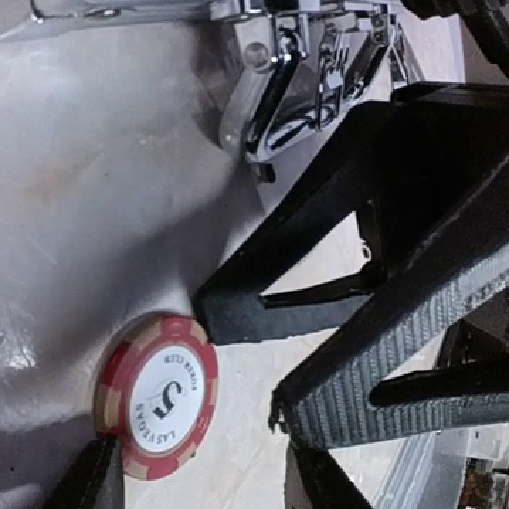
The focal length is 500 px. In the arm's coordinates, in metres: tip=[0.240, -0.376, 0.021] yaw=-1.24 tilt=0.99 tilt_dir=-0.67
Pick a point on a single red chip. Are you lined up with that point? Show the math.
Single red chip: at (156, 393)
Spot straight below the gripper: (148, 442)
Offset right in the picture: about 0.004 m
Offset up in the picture: about 0.011 m
Picture right, in the arm's axes = (cos(yaw), sin(yaw)) = (cos(-1.24), sin(-1.24)) = (0.325, -0.946)
Picture up, in the arm's axes = (-sin(yaw), cos(yaw)) = (0.946, 0.325)
Move = offset right * picture right + offset up * picture up = 0.004 * (0.325, -0.946) + 0.011 * (0.946, 0.325) = (0.012, 0.000) m
New position = tip + move = (0.240, -0.376) + (0.012, 0.000) = (0.252, -0.376) m
Distance to move = sqrt(0.012^2 + 0.000^2) = 0.012 m
Lined up (within 0.02 m)? 0.012 < 0.02, so yes
